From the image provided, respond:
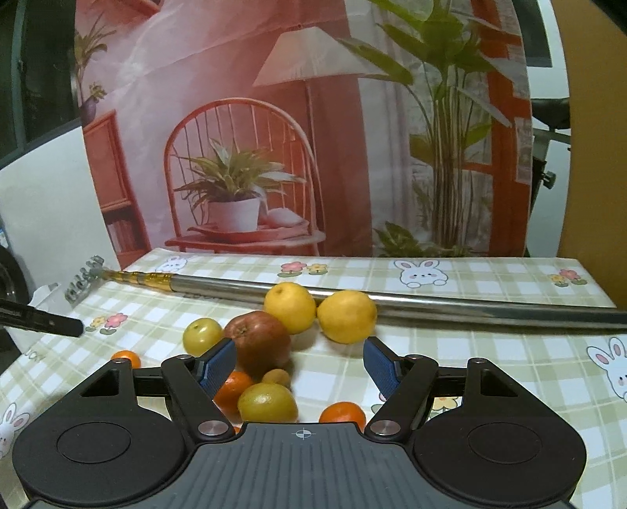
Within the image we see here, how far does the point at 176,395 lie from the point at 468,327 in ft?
1.03

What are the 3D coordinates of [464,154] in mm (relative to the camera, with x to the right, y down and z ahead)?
(343, -253, 514)

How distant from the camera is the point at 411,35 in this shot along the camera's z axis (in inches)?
16.34

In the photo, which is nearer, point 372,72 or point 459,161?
point 372,72

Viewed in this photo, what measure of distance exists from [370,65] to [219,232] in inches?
21.85

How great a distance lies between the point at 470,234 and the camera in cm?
58.8

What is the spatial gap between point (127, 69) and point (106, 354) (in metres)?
0.76

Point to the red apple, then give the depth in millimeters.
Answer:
(258,343), 252 millimeters

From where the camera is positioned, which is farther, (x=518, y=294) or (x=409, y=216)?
(x=409, y=216)

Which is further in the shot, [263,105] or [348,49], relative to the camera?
[263,105]

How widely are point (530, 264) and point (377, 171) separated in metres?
0.36

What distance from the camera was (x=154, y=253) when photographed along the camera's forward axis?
25.67 inches

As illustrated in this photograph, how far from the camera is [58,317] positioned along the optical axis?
0.20m

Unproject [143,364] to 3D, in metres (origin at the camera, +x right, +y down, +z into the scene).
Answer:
(-0.191, 0.108, 0.305)

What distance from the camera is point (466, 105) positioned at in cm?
45.8

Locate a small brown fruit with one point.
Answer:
(276, 379)

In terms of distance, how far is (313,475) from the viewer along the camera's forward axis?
0.04 meters

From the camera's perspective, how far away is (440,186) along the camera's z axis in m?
0.56

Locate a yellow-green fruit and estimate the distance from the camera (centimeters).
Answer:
(266,403), 20.1 centimeters

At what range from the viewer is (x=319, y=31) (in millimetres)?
454
